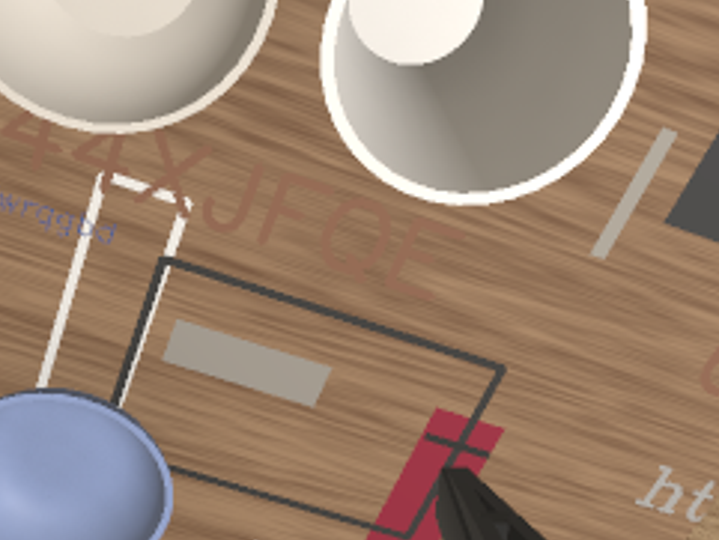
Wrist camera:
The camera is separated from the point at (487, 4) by 26.4 cm.
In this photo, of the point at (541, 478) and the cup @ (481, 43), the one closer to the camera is the cup @ (481, 43).
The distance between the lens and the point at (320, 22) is 26.9 cm.
